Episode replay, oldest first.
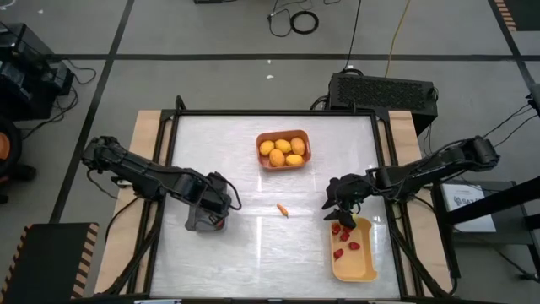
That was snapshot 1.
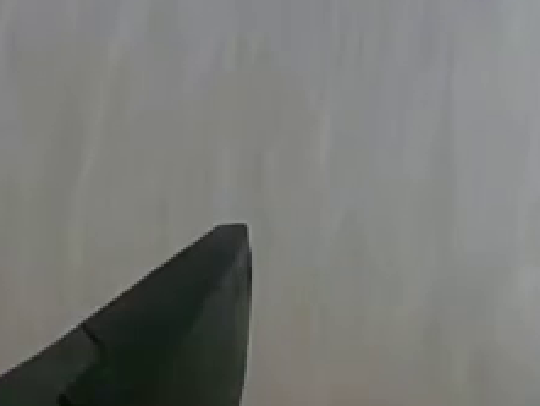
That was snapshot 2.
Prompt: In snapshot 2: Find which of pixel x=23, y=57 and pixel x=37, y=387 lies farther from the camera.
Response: pixel x=23, y=57

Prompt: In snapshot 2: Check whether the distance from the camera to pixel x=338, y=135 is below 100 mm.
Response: nope

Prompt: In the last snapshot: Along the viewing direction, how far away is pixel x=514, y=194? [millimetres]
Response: approx. 175 mm

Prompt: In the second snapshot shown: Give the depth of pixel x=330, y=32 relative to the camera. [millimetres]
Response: approx. 207 mm

